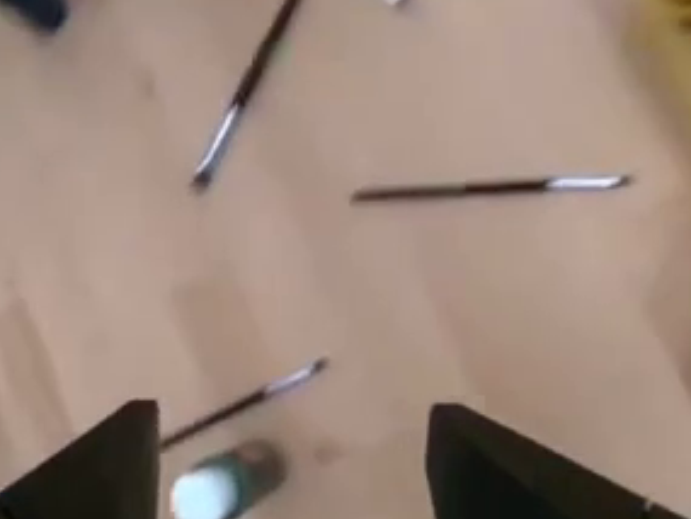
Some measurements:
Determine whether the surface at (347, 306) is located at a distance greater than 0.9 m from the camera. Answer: No
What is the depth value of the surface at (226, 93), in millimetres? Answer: 477 mm
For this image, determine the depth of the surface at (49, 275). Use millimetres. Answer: 492 mm
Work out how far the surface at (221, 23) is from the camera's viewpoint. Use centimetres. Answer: 48.1 cm
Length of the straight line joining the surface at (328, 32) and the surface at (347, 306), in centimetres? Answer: 15.9 cm
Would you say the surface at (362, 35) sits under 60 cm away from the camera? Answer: Yes
